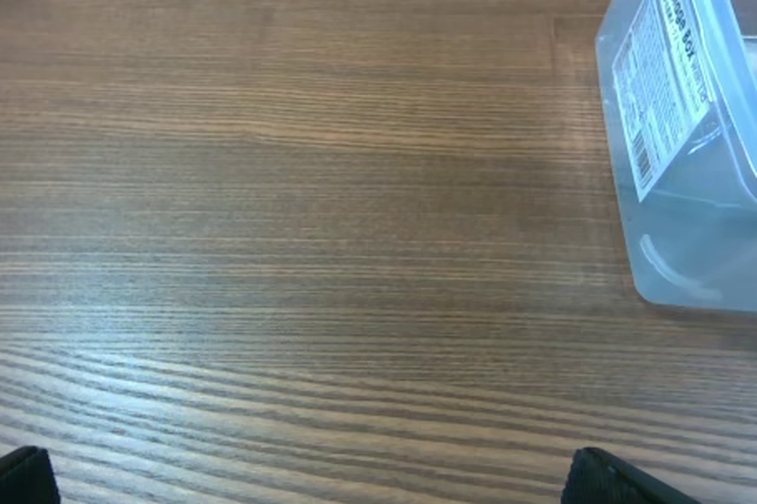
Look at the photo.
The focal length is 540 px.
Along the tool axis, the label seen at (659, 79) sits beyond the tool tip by fifteen centimetres.
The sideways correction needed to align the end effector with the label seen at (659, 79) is fourteen centimetres right.
